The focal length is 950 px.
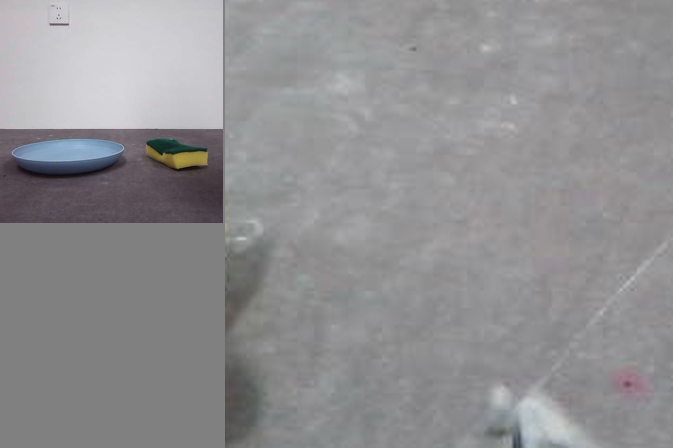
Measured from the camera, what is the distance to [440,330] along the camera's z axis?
0.33 meters

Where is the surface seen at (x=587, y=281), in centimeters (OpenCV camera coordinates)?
(5.1, 2.1, 34.8)

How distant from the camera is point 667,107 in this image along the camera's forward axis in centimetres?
46.2

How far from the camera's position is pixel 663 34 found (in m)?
0.54

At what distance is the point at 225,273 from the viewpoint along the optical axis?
0.35m

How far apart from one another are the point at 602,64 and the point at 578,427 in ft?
0.87

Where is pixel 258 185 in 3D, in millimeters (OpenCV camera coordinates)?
(-79, -16, 403)

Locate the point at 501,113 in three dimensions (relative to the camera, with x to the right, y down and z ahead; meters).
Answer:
(0.025, -0.053, 0.458)

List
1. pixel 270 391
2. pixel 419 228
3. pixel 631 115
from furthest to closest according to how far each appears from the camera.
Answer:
pixel 631 115 → pixel 419 228 → pixel 270 391

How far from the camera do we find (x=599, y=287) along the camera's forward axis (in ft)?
1.13

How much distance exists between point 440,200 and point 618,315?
0.320 feet

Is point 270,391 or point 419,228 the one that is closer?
point 270,391

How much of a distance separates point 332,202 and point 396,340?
9.1cm

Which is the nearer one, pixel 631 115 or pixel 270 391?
pixel 270 391

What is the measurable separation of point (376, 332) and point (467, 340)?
3.1cm

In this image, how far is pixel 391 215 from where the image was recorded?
384 mm

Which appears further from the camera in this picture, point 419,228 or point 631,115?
point 631,115

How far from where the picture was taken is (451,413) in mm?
294

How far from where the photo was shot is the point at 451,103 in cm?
46.7

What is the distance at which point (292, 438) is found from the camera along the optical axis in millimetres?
286

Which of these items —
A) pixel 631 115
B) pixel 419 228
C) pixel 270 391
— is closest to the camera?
pixel 270 391

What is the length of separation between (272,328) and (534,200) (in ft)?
0.40

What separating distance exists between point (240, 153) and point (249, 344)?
128mm
